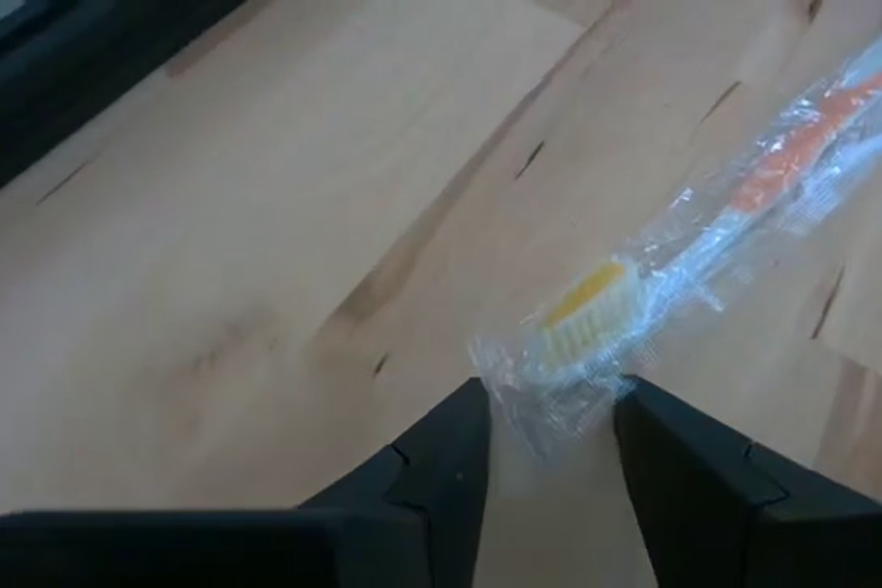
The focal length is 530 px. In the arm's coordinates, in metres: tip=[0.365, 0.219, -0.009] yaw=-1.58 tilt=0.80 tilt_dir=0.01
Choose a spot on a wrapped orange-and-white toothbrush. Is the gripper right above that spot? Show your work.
Wrapped orange-and-white toothbrush: pixel (752, 180)
Spot straight below the gripper: (558, 391)
Error right in the picture ≈ 0.049 m
Error up in the picture ≈ 0.050 m
Picture right, in the arm's axes = (cos(yaw), sin(yaw)) = (cos(-1.58), sin(-1.58)) = (-0.009, -1.000)
Picture up, in the arm's axes = (-sin(yaw), cos(yaw)) = (1.000, -0.009)
Move = error right · picture right + error up · picture up = 0.049 · (-0.009, -1.000) + 0.050 · (1.000, -0.009) = (0.050, -0.049) m
Goal = tip + move = (0.365, 0.219) + (0.050, -0.049) = (0.415, 0.170) m
Distance to move = √(0.050² + (-0.049)²) = 0.070 m
Lined up (within 0.02 m)? 0.070 ≥ 0.02, so no
